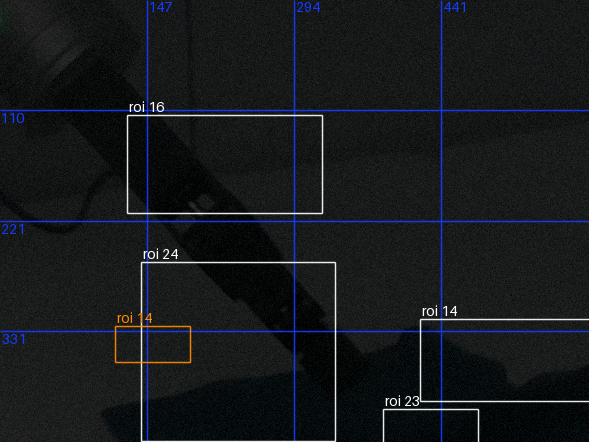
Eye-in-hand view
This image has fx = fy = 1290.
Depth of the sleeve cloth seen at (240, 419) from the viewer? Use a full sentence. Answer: Measured from the camera, the sleeve cloth seen at (240, 419) is 0.609 metres away.
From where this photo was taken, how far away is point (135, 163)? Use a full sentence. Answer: Looking through the camera, point (135, 163) is about 0.435 metres away.
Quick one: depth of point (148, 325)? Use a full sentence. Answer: The camera sees point (148, 325) at a depth of 0.712 metres.
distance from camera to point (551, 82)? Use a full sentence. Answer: Point (551, 82) has a depth from the camera of 1.032 metres.
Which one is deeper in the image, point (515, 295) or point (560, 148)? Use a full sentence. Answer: Between point (560, 148) and point (515, 295), the object deeper in the scene is point (560, 148).
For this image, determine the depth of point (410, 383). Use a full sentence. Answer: Looking through the camera, point (410, 383) is about 0.648 metres away.
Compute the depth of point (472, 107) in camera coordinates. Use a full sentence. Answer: Point (472, 107) lies at roughly 1.015 metres from the camera.
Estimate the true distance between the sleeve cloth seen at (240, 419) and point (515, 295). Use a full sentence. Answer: The Euclidean distance from the sleeve cloth seen at (240, 419) to point (515, 295) measures 0.212 metres.
